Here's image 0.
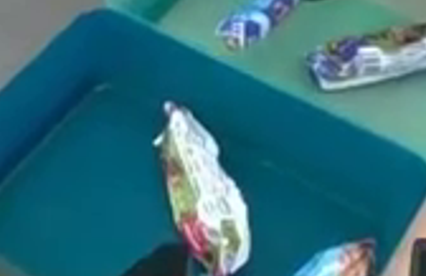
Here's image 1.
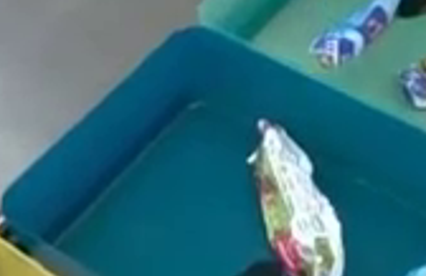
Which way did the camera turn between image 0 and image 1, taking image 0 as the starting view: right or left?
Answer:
Left.
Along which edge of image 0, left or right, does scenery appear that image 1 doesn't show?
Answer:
Right.
